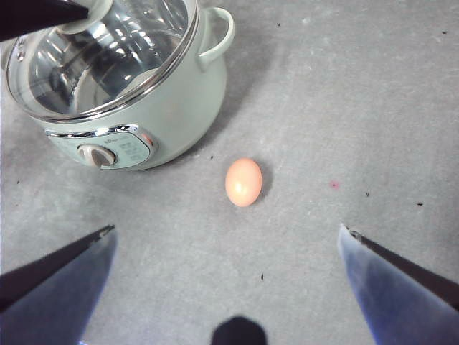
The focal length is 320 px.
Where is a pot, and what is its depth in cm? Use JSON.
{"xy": [122, 85], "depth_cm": 48.4}
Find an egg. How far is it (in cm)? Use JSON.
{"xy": [242, 182], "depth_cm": 36.2}
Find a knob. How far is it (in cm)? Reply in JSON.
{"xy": [97, 157], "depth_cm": 36.2}
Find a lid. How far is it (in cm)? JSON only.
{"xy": [75, 71], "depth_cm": 45.4}
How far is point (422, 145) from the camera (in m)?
0.371
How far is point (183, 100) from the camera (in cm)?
35.5
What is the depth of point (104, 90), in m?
0.475
